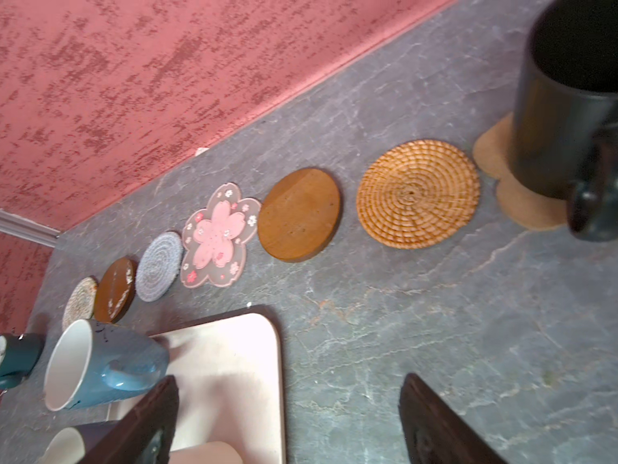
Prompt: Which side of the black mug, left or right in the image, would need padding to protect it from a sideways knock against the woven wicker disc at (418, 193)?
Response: Left.

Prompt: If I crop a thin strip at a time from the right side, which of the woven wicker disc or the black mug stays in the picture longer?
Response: The woven wicker disc.

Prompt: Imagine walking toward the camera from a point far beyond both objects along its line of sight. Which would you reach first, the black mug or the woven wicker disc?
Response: The woven wicker disc.

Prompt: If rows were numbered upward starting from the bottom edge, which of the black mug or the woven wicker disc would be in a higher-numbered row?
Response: The black mug.

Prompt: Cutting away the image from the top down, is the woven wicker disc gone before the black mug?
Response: No.

